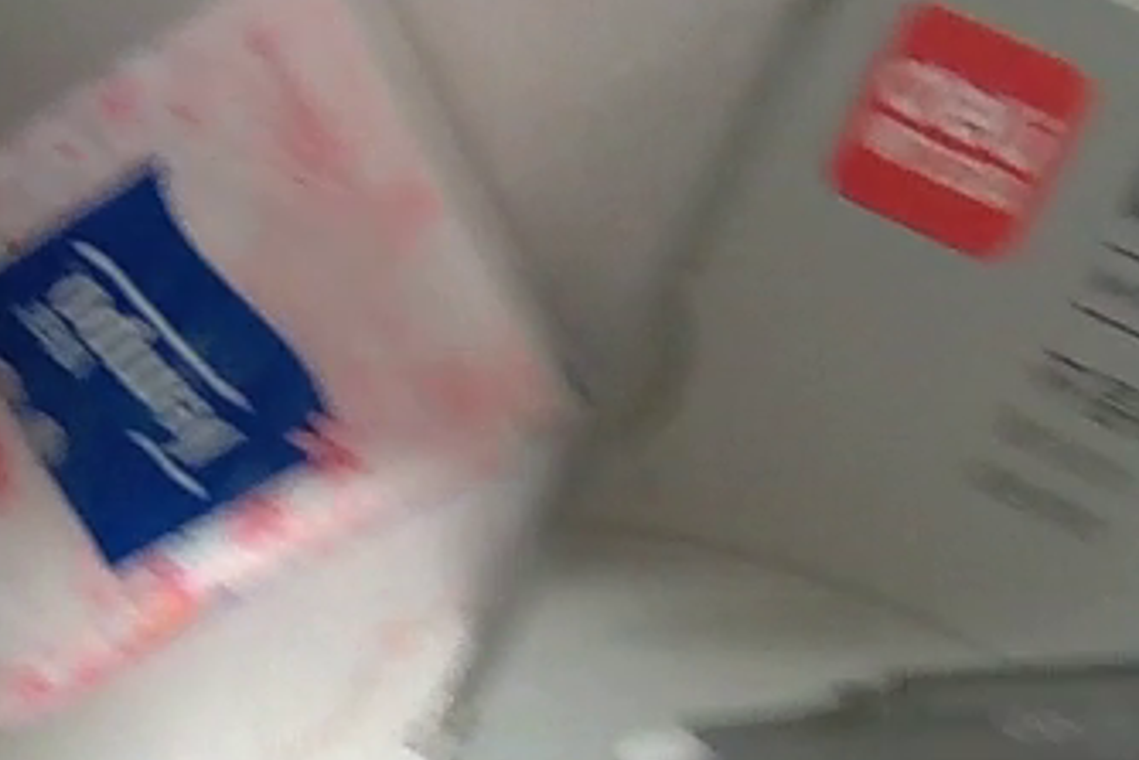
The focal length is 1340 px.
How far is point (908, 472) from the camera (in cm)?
11.1
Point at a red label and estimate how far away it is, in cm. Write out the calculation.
Pixel: (970, 114)
Opposite edges: (914, 230), (1005, 35)
Apparent span = √((1005 − 914)² + (230 − 35)²) = 215 px
Physical span ≈ 1.6 cm
Distance = focal length × physical span ÷ apparent span = 1340 × 1.6 ÷ 215 = 10.0 cm
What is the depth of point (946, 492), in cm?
11.1
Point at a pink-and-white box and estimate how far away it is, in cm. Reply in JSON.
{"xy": [277, 138], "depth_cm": 12.9}
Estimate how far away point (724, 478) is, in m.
0.12
